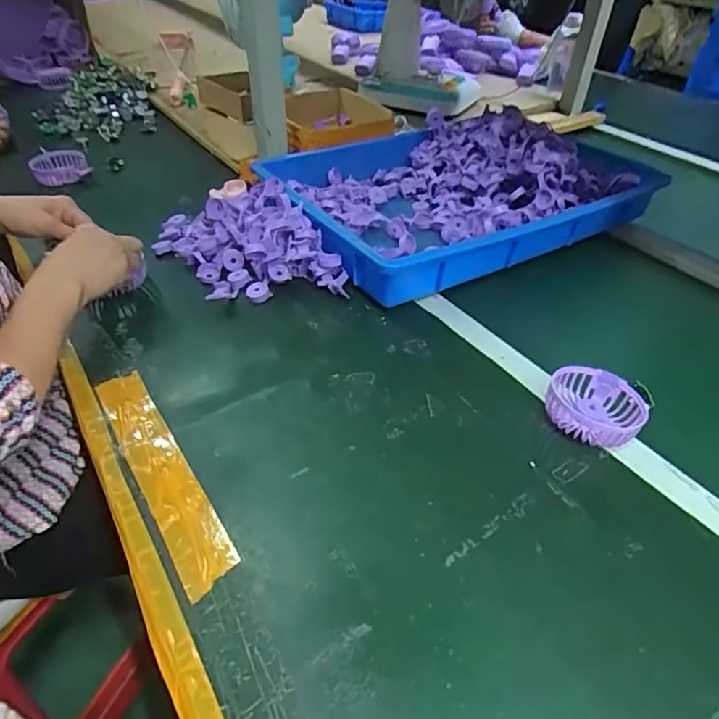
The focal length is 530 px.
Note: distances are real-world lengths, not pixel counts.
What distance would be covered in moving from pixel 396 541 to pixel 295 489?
10.0 cm

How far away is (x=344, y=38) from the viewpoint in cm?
153.1

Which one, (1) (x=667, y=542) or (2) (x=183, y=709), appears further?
(1) (x=667, y=542)

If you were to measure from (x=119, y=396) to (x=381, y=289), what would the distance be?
1.016 ft

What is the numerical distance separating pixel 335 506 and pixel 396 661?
12.9 centimetres

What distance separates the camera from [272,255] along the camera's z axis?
664 millimetres

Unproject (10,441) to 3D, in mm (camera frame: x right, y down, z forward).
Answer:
(-302, 71, 456)

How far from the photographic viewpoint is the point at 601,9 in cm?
110.5

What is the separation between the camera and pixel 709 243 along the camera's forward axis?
1.094 meters

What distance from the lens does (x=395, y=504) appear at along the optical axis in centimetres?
45.1

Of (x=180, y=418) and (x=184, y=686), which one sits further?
(x=180, y=418)

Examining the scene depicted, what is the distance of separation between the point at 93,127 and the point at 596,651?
1.203m

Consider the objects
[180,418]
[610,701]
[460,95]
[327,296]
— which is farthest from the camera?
[460,95]

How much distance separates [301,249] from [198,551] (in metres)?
0.389

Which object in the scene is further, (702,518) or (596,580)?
(702,518)

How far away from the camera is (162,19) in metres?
1.576

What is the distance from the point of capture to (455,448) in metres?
0.493

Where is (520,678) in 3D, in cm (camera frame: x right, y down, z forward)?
(10.8, 21.3, 35.2)

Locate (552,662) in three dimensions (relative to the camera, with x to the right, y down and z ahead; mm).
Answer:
(131, 206, 358)

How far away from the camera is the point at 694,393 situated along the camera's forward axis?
0.859 meters

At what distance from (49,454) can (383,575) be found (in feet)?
1.411

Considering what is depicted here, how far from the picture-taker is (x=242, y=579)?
40.6 centimetres

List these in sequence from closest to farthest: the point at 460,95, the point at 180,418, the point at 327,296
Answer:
the point at 180,418 < the point at 327,296 < the point at 460,95
